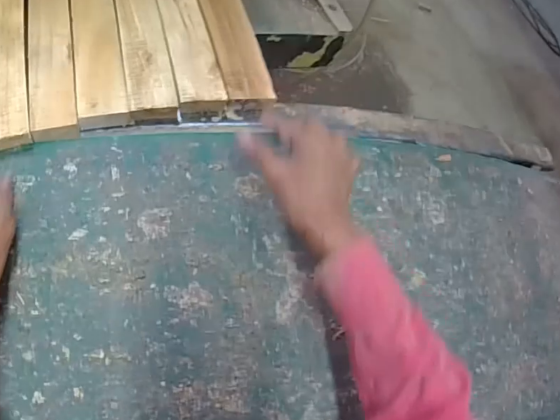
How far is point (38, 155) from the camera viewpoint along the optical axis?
0.42m

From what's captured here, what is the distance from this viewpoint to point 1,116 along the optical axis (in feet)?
1.31

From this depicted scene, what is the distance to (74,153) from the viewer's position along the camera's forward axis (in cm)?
43.2

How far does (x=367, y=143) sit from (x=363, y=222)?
0.364ft

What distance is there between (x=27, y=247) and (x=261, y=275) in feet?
0.78

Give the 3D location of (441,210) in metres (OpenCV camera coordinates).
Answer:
(0.217, -0.009, 0.561)

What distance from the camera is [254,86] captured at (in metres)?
0.52

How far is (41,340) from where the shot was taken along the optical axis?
0.35m

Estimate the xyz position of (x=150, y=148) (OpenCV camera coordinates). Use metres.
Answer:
(-0.135, -0.068, 0.458)

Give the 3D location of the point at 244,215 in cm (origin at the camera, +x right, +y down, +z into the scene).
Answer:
(-3.7, 0.6, 46.6)

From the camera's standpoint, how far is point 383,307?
34.5cm

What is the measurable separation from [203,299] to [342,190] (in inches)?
6.69

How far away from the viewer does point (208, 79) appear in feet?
1.64

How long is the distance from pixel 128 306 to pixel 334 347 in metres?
0.21

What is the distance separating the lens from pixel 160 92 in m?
0.47

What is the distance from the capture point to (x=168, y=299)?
40.7 centimetres
